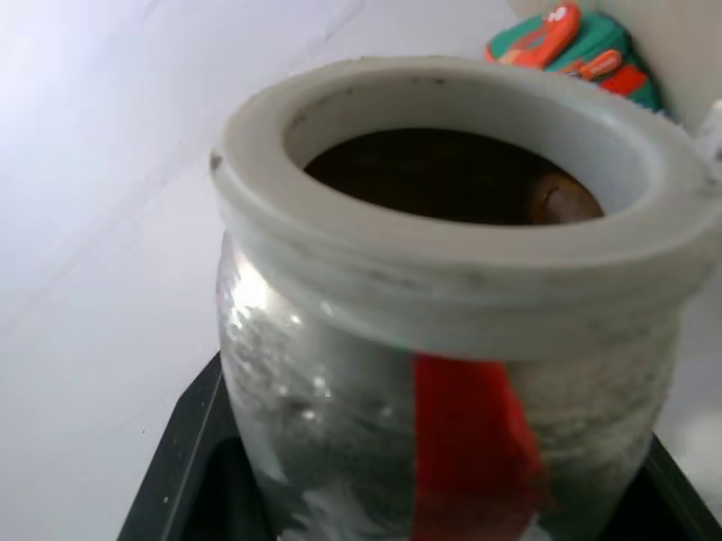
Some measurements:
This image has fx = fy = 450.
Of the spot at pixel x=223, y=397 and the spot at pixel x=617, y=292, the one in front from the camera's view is the spot at pixel x=223, y=397.
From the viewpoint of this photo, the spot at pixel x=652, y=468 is 2.4 in away.
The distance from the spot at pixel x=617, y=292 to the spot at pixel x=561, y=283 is 0.7 in.
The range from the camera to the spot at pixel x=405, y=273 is 4.2 in.
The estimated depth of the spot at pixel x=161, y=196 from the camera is 25.6 in.
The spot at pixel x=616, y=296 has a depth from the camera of 4.4 in.
